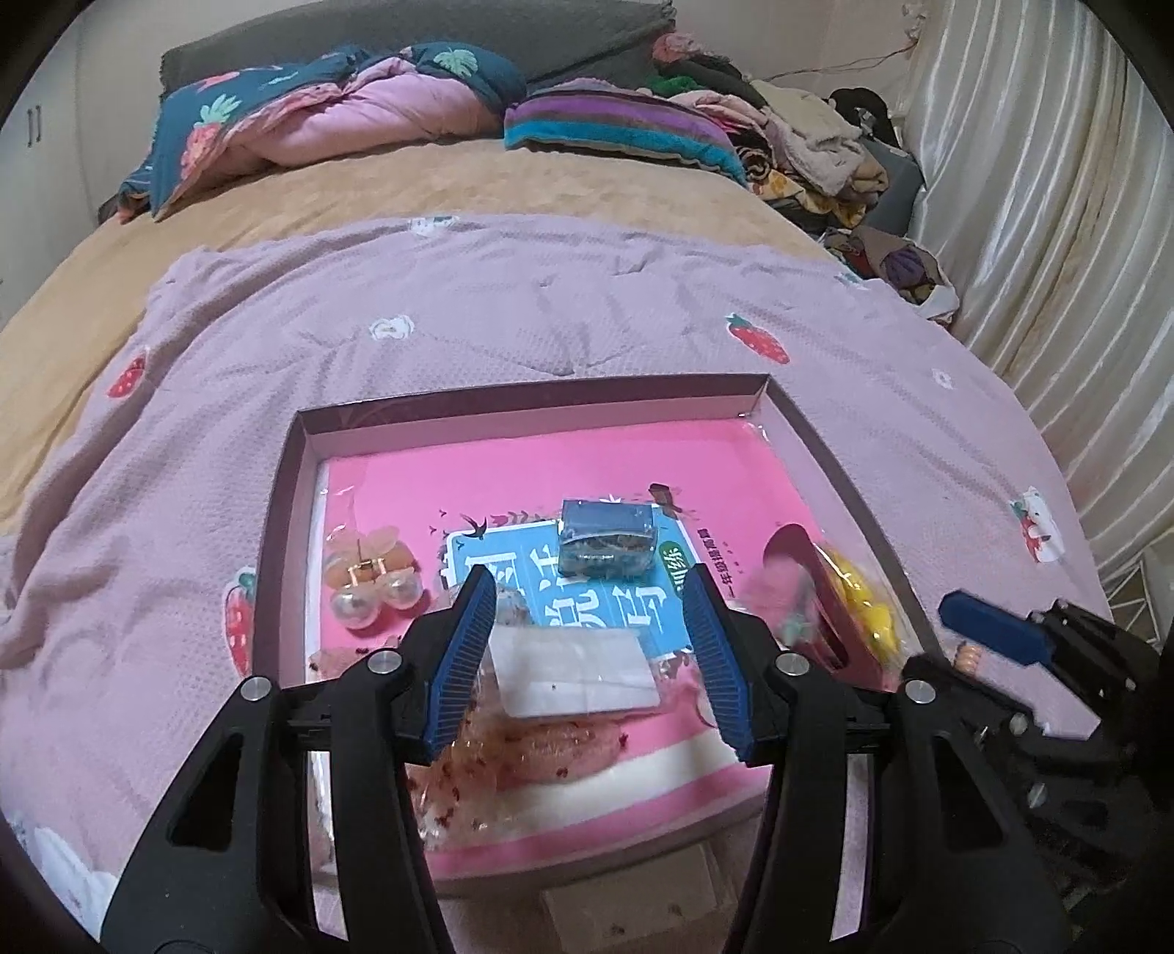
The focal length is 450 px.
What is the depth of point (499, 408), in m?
0.251
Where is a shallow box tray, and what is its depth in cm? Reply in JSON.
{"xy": [282, 500], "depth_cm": 18.2}
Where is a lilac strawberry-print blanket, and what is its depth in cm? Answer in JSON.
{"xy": [587, 309], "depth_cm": 36.2}
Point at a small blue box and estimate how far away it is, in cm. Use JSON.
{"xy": [604, 539], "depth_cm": 19.7}
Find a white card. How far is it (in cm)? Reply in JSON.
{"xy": [573, 672], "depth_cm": 15.8}
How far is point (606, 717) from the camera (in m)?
0.155
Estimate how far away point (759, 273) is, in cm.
49.5
